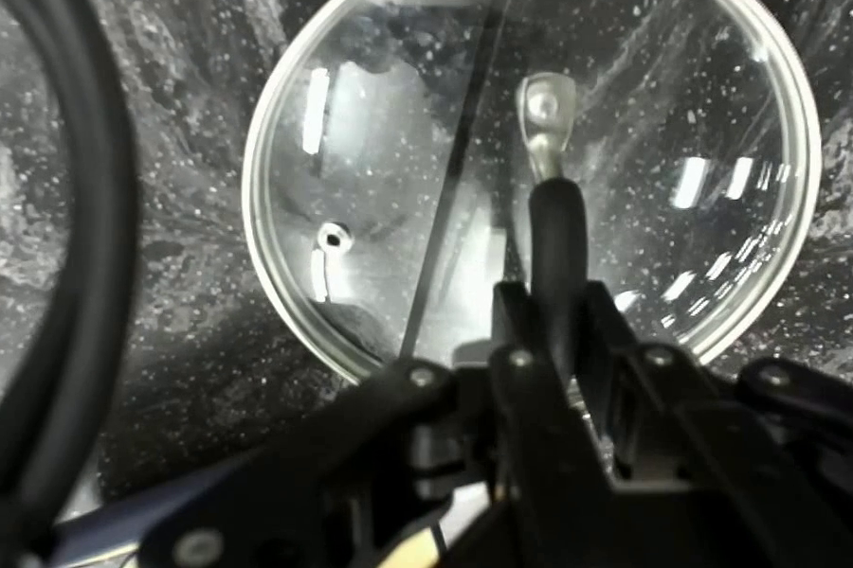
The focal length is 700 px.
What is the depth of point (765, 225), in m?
0.223
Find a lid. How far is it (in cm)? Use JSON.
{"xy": [389, 177], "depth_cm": 21.3}
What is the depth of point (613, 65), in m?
0.195
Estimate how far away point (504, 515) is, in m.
0.090
